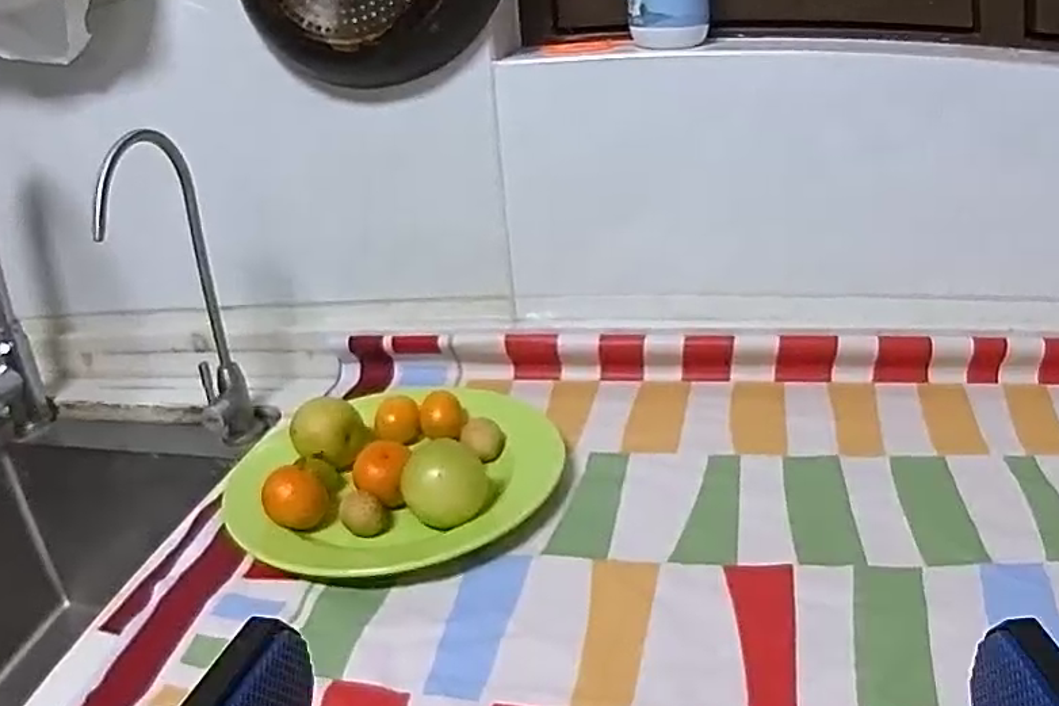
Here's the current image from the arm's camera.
The width across the large green fruit near (444, 483) works out to 49mm.
The large green fruit near (444, 483) and the lime green plate near (528, 470) are 66mm apart.
